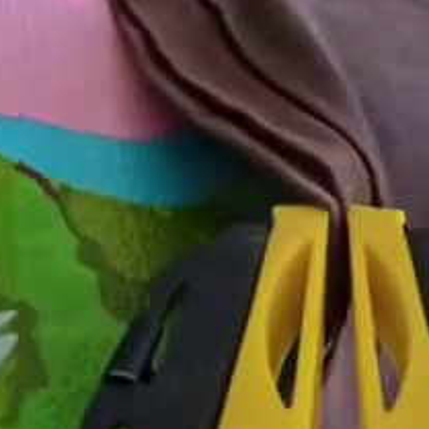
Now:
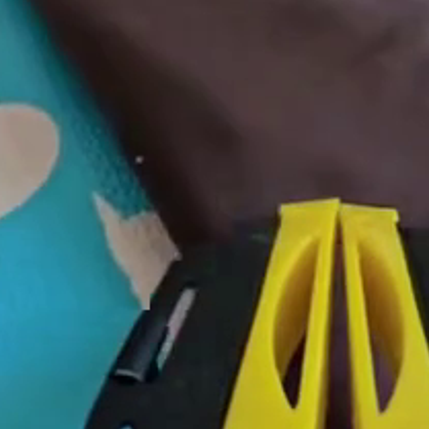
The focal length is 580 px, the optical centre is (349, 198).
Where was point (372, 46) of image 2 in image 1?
out of view
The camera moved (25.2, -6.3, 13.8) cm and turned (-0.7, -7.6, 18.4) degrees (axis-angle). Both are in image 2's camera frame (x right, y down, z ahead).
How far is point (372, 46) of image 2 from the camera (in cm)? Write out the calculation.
In image 1: out of view, so can't triangulate
Depth ≈ 30.8 cm
